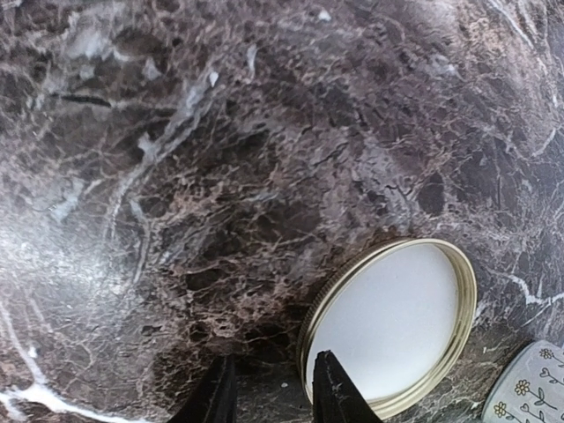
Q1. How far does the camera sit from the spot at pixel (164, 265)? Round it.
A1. approx. 3 in

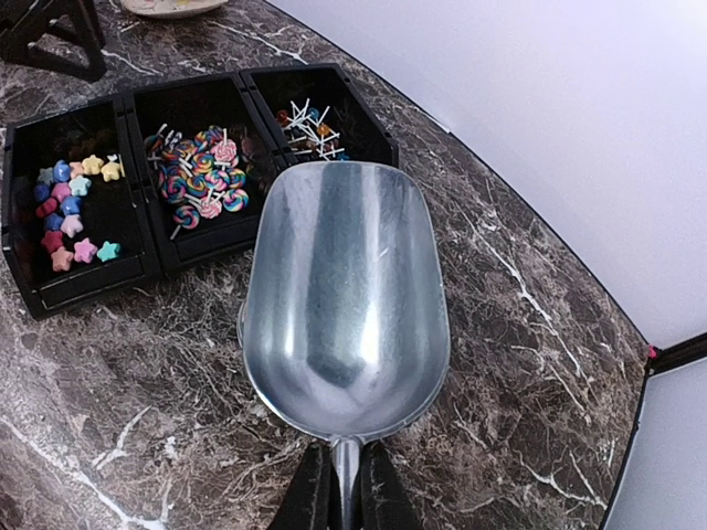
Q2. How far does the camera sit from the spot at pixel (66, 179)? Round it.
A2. approx. 12 in

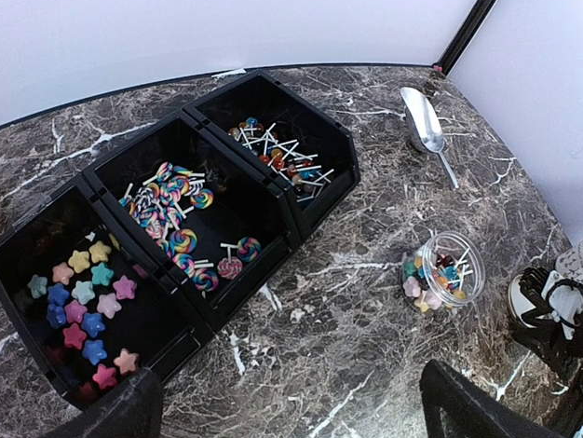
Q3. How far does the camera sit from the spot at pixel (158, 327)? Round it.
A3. approx. 10 in

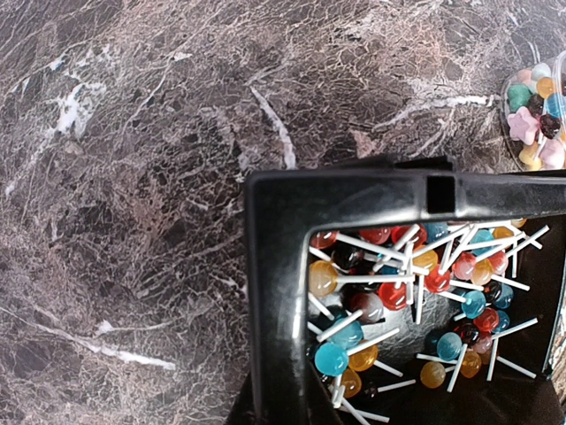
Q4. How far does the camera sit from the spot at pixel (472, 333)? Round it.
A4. approx. 5 in

